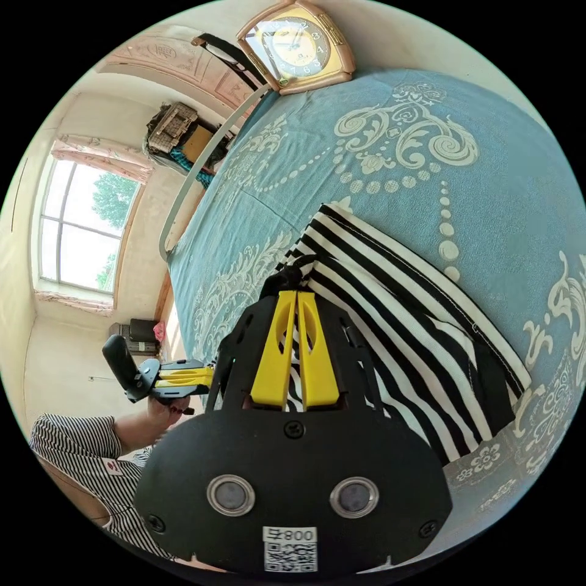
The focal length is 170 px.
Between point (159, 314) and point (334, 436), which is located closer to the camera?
point (334, 436)

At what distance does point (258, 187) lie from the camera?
279mm

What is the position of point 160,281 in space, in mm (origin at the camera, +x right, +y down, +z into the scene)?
(-2205, -263, 2283)

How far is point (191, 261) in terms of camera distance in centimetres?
41.5

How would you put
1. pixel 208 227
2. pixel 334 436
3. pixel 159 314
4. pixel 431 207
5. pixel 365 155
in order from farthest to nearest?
pixel 159 314, pixel 208 227, pixel 365 155, pixel 431 207, pixel 334 436

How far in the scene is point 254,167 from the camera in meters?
0.309

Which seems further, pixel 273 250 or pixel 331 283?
pixel 273 250

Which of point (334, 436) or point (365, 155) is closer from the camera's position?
point (334, 436)

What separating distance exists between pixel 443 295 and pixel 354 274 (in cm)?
7.4

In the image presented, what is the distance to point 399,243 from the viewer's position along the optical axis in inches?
4.89

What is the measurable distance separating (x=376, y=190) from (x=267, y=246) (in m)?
0.156

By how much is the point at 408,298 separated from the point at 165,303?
11.094ft

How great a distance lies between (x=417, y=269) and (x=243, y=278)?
0.226m

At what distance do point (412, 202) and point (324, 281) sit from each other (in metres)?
0.117

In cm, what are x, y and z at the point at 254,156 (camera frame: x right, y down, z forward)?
(-9.9, -34.1, 32.5)

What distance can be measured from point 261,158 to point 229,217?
0.155 m

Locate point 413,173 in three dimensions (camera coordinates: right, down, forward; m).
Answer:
(0.122, -0.127, 0.122)

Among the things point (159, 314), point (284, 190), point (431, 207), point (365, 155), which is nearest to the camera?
point (431, 207)

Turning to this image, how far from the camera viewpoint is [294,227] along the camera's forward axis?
20.7 cm

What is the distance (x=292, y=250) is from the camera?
191mm

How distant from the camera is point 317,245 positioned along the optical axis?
0.170m

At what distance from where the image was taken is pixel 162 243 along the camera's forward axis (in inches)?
19.73

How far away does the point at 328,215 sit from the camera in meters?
0.168
